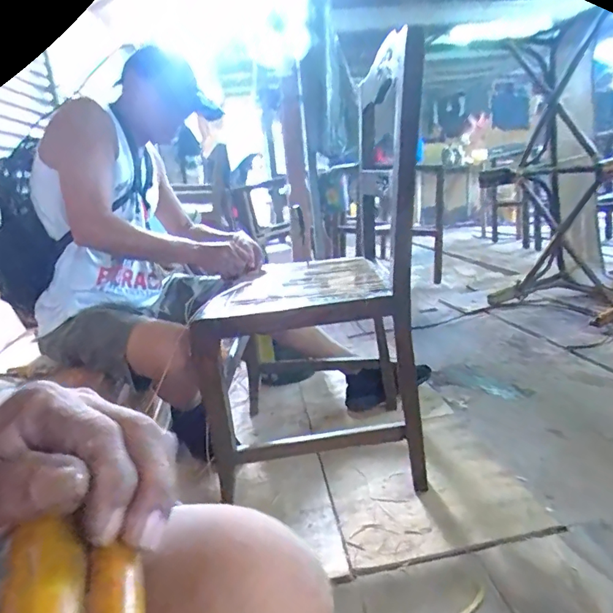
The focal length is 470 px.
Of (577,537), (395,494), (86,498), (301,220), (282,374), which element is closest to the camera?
(86,498)

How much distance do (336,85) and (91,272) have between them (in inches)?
67.37

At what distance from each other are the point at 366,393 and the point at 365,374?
0.061 m

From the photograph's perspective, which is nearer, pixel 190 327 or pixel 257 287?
pixel 190 327

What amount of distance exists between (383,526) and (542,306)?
65.21 inches

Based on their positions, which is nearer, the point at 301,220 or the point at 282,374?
the point at 282,374

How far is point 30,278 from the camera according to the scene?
3.772ft

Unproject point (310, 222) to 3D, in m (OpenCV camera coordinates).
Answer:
(0.024, -0.508, 2.843)

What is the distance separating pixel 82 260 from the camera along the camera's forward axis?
1.128m

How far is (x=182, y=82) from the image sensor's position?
48.08 inches

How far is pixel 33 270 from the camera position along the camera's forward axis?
3.770ft

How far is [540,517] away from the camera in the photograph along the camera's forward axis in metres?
0.882

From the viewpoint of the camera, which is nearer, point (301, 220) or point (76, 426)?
point (76, 426)

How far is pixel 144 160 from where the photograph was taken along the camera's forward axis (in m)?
1.297

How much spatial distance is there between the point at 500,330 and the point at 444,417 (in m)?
0.769

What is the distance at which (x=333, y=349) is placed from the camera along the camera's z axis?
1.403m

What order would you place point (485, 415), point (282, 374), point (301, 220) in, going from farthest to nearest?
point (301, 220)
point (282, 374)
point (485, 415)

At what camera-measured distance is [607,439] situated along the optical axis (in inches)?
44.31

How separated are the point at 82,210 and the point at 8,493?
1005 mm

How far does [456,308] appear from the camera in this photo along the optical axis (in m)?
2.285

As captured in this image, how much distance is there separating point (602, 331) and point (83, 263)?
71.07 inches

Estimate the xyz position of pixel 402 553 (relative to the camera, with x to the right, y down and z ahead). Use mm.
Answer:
(172, 443, 845)

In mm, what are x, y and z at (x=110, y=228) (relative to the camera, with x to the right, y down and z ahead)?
(-436, -172, 1046)
